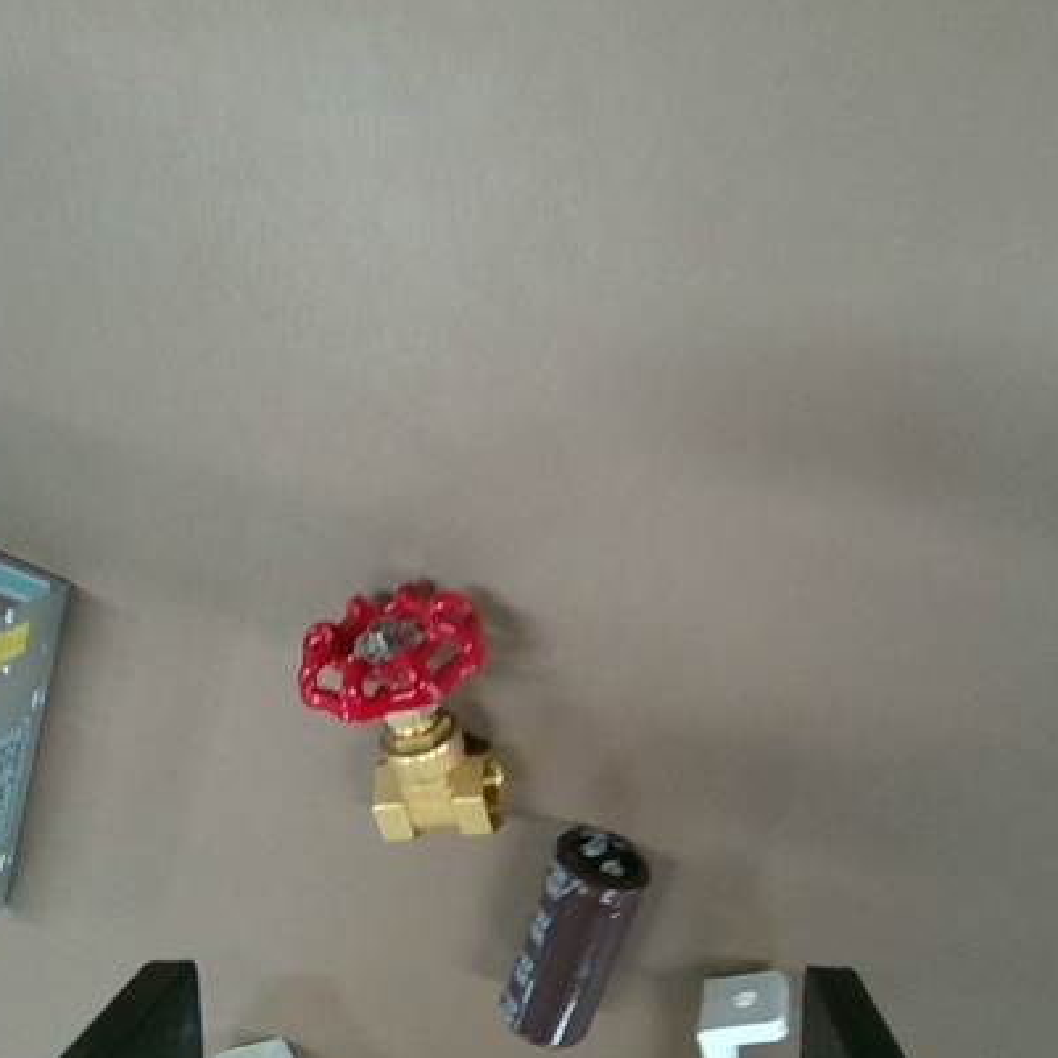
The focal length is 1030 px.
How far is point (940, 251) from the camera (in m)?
0.250
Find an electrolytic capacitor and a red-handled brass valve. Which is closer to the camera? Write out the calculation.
Electrolytic capacitor: at (571, 937), depth ≈ 29.4 cm
Red-handled brass valve: at (407, 708), depth ≈ 25.8 cm
Depths: 25.8 < 29.4
Closer to the camera: red-handled brass valve
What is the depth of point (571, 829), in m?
0.315
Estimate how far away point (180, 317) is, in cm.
28.1
